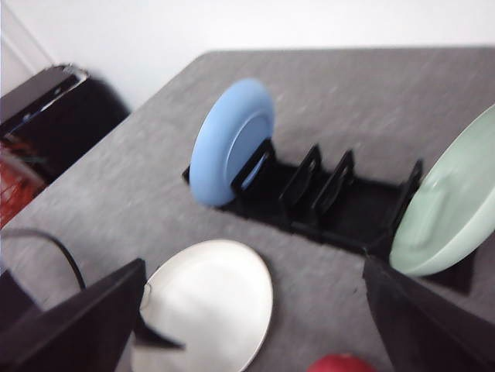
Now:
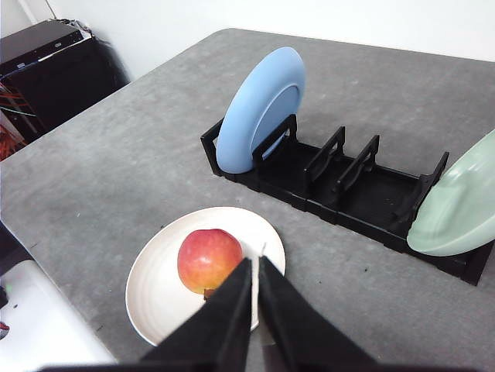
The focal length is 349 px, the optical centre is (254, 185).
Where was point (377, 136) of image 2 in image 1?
[349, 151]
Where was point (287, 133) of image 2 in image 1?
[266, 157]
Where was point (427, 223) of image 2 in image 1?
[411, 234]
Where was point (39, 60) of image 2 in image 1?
[42, 108]
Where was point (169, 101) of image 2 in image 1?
[159, 136]
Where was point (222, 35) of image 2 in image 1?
[203, 60]
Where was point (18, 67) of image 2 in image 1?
[24, 119]
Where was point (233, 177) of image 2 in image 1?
[219, 207]
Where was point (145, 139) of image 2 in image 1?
[139, 179]
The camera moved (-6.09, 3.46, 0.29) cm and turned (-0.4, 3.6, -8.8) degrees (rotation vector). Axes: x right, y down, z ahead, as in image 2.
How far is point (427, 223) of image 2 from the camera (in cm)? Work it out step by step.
In image 1: (411, 234)
Lens distortion: small
Without the rotation = (411, 234) rotated by (0.4, -3.6, 8.8) degrees = (376, 252)
Disparity in x = 376 - 427 = -51 px
Pixels from centre = 376 - 254 = 122 px
Depth = (focal length * move right - pixels from centre * move ahead) / disparity = (349 * (-6.09) - 122 * 0.29) / (-51) = (-2125.41 - 35.38) / (-51) = -2160.79 / (-51) = 42.4 cm
